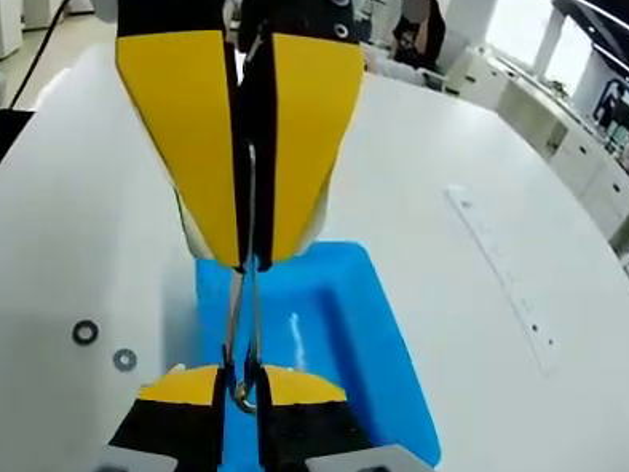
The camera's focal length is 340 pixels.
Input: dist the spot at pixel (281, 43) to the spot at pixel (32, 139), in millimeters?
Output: 398 millimeters
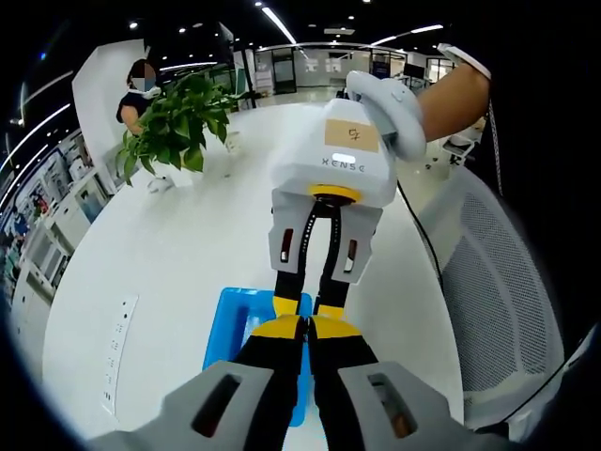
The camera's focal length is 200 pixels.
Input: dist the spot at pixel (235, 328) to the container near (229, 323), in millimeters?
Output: 17 millimeters
